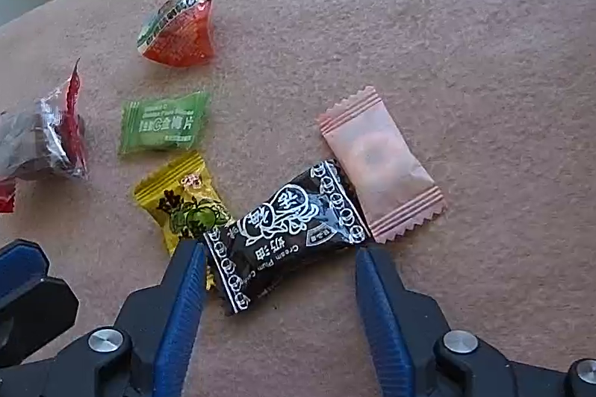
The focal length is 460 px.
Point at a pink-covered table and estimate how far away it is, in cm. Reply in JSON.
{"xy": [534, 40], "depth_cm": 12.8}
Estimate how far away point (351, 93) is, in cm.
15.2
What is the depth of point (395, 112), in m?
0.14
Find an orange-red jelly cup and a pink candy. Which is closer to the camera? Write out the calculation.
Orange-red jelly cup: at (179, 29), depth ≈ 18.7 cm
Pink candy: at (381, 171), depth ≈ 13.0 cm
Compare the depths: 13.0 < 18.7
Answer: pink candy
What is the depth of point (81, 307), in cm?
16.2
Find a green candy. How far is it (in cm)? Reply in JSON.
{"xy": [164, 122], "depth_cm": 17.9}
